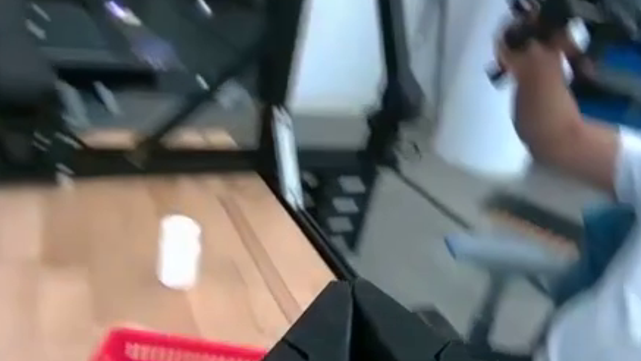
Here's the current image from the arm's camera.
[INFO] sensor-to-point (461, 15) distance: 3.37 m.
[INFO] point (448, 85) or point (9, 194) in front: Point (9, 194).
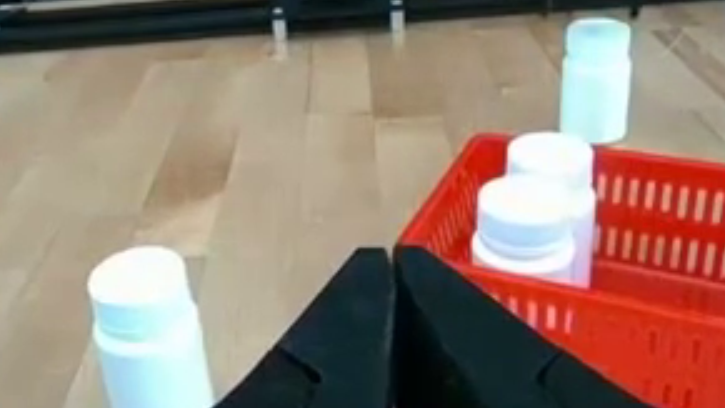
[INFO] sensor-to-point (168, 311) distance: 0.29 m.
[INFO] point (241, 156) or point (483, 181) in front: Point (483, 181).
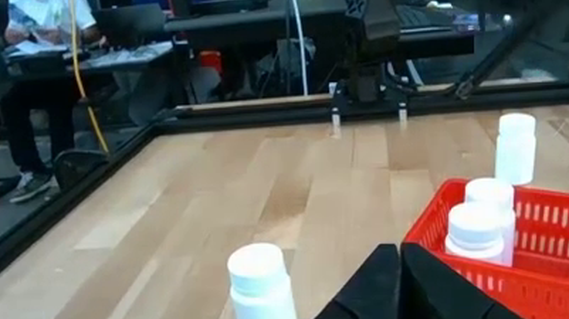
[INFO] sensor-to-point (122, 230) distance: 0.51 m.
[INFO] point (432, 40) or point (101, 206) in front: Point (101, 206).
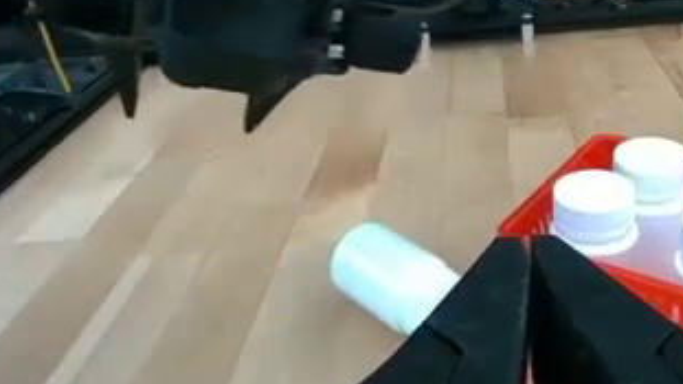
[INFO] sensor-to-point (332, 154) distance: 0.54 m.
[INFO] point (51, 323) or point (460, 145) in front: Point (51, 323).
